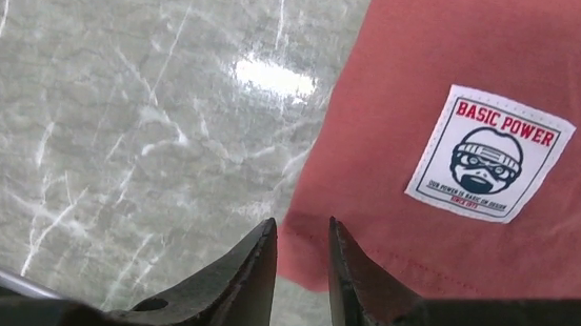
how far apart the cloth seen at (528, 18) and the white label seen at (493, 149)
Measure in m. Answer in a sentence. The real-world distance between the cloth seen at (528, 18) and the white label seen at (493, 149) is approximately 0.042m.
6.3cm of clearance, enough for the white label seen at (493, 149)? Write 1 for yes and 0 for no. 1
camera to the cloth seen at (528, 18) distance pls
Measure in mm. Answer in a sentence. The cloth seen at (528, 18) lies at roughly 123mm from the camera.
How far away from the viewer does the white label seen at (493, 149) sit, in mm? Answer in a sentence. From the viewpoint of this photo, the white label seen at (493, 149) is 138mm away.
